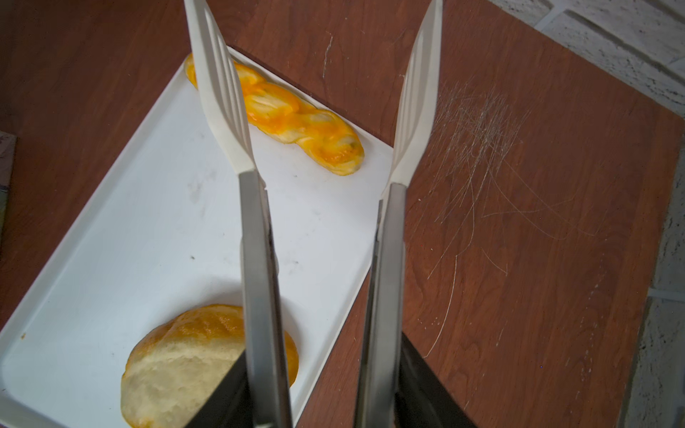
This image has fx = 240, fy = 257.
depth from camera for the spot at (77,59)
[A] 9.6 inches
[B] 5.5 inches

[A]

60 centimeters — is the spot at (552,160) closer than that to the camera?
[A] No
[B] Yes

[B]

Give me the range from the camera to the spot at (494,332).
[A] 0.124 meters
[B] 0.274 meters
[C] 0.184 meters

[B]

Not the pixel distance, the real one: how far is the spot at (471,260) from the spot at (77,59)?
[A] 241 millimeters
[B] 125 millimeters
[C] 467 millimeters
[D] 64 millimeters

[C]

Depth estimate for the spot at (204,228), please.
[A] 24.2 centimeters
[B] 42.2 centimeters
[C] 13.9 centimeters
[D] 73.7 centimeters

[A]

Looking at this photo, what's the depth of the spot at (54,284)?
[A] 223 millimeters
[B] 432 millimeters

[A]

